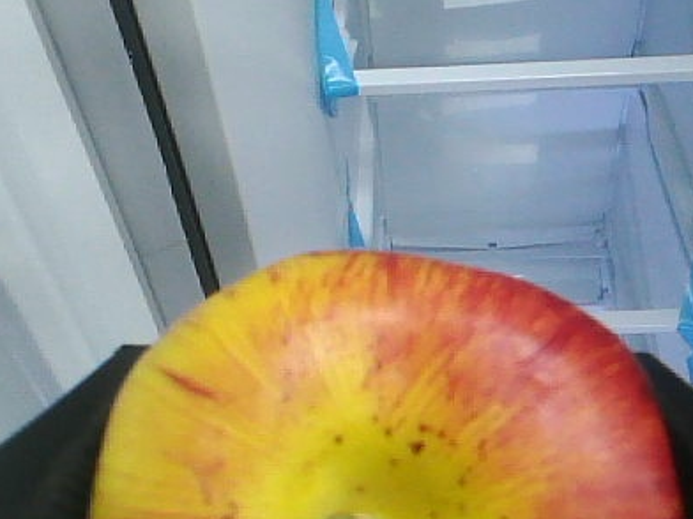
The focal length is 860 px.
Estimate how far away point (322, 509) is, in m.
0.078
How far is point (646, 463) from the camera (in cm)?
8.4
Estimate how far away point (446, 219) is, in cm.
98.6
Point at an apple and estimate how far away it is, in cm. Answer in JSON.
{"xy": [395, 436], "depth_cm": 8.3}
